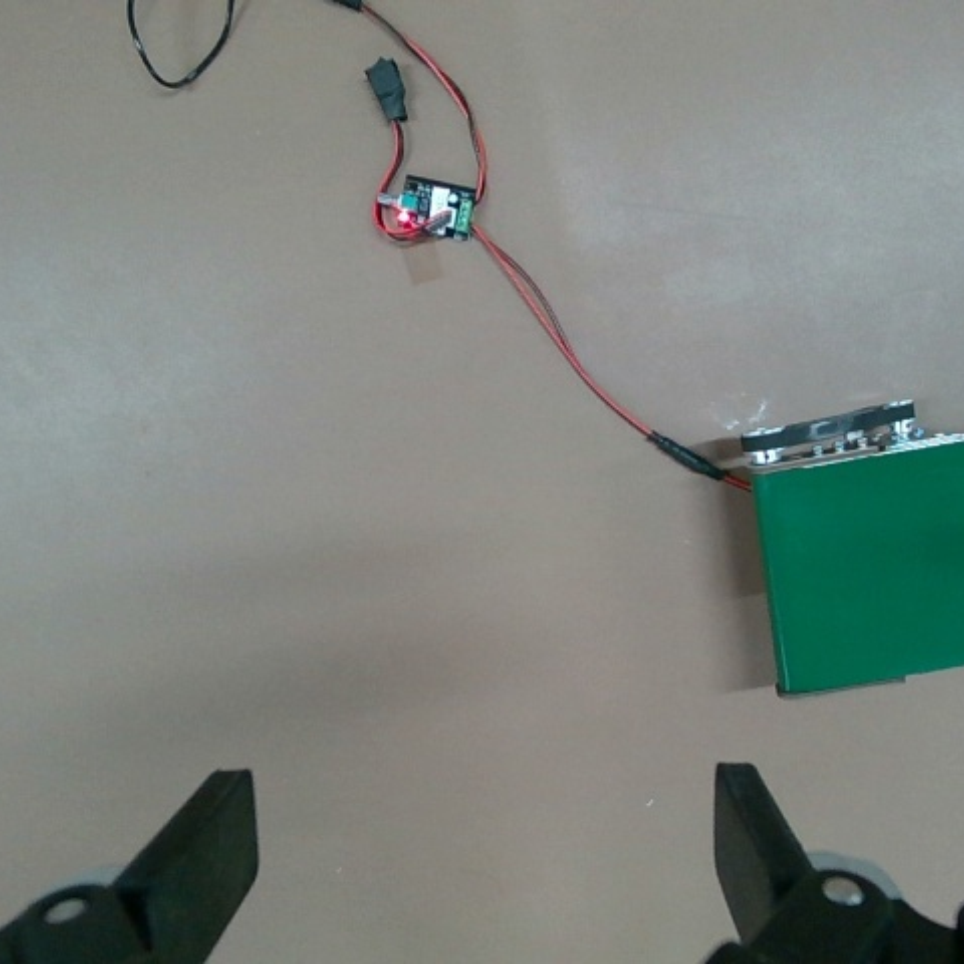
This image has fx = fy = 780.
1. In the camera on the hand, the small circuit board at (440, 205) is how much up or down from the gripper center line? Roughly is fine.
22 cm up
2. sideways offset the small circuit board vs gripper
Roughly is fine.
6 cm to the left
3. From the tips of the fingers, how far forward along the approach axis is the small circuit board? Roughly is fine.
~38 cm
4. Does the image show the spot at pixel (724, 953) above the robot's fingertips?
no
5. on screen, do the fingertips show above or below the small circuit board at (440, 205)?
below
